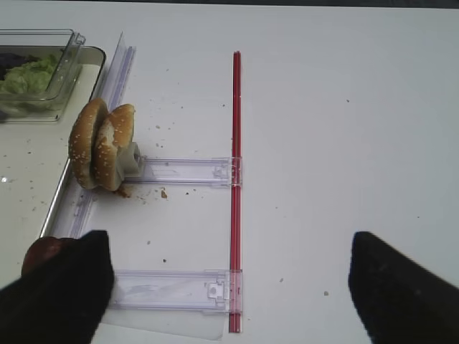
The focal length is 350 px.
Which way should the end effector shift to line up with the bun at (91, 117), left or right?
(A) left (B) right
(A)
What's the range from the camera to the bun at (91, 117)?
(A) 24.7 inches (B) 13.0 inches
(B)
